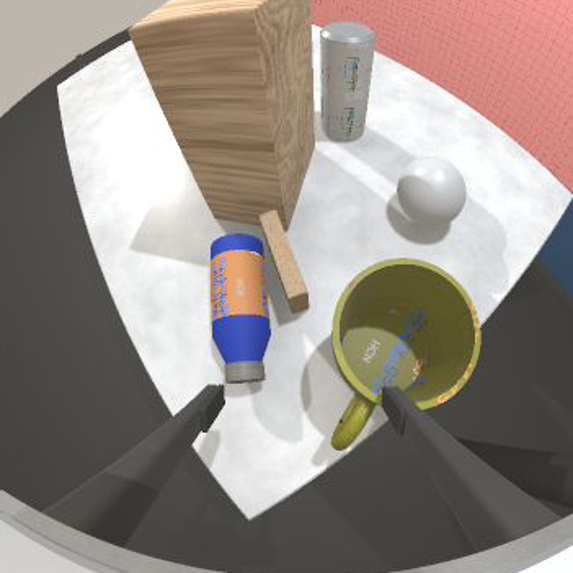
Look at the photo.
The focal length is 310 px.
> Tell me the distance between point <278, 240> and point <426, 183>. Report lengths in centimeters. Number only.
13.2
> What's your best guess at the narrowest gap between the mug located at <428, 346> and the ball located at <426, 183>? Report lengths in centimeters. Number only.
7.6
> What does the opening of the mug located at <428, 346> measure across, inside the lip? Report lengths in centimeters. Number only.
8.2
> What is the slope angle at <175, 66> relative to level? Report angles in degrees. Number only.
90
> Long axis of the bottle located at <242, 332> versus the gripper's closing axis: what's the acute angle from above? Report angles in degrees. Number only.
82
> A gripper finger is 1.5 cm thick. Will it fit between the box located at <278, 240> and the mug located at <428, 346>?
yes
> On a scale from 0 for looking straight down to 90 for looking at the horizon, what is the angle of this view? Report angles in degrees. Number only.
22
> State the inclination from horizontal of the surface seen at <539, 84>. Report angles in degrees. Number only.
90
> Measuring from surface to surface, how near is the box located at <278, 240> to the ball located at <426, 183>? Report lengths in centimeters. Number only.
11.0
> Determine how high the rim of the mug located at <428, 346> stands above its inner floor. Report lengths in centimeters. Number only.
7.8
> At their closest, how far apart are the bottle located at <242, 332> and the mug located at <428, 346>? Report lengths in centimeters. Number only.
4.8
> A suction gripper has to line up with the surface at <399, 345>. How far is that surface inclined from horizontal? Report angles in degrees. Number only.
0
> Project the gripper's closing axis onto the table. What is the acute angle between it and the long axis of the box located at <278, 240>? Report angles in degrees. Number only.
70
